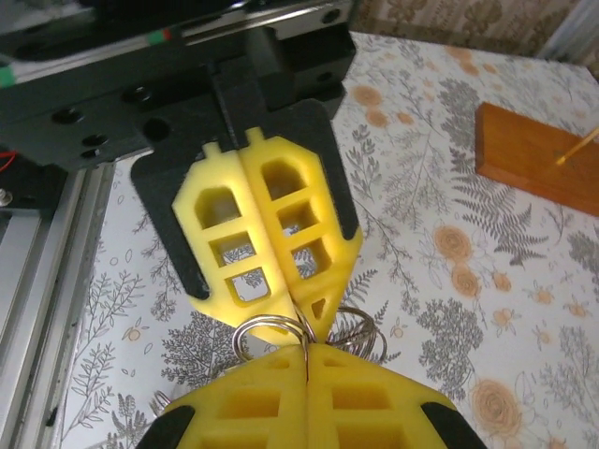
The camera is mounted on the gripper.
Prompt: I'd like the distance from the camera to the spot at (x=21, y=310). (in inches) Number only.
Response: 10.1

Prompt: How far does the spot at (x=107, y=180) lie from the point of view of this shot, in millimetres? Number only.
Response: 330

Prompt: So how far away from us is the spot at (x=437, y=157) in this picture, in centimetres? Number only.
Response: 42.6

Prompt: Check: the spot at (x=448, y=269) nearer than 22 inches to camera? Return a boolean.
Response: True

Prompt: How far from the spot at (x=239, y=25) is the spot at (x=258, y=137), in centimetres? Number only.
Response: 2.8

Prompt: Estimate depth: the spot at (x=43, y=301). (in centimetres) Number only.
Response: 26.3

